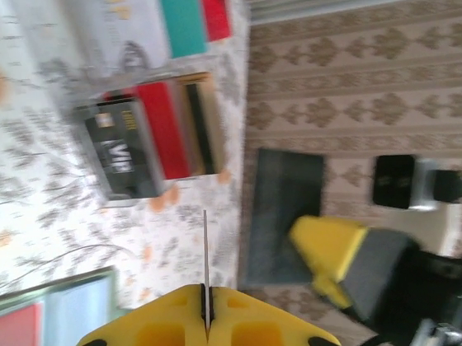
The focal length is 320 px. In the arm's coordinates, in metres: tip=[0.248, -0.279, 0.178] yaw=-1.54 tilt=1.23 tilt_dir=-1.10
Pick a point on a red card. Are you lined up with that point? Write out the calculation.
Red card: at (154, 95)
Spot straight below the gripper: left of the image
Error right in the image ≈ 0.133 m
Error up in the image ≈ 0.099 m
Image right, in the arm's axes = (cos(yaw), sin(yaw)) = (cos(-1.54), sin(-1.54)) = (0.031, -1.000)
Image up, in the arm's axes = (-sin(yaw), cos(yaw)) = (1.000, 0.031)
Move = error right × image right + error up × image up = 0.133 × (0.031, -1.000) + 0.099 × (1.000, 0.031) = (0.103, -0.130) m
New position = tip + move = (0.248, -0.279) + (0.103, -0.130) = (0.351, -0.409) m
Length of the move = √(0.103² + (-0.130)²) = 0.166 m
Lined up (within 0.02 m)? 0.166 ≥ 0.02, so no
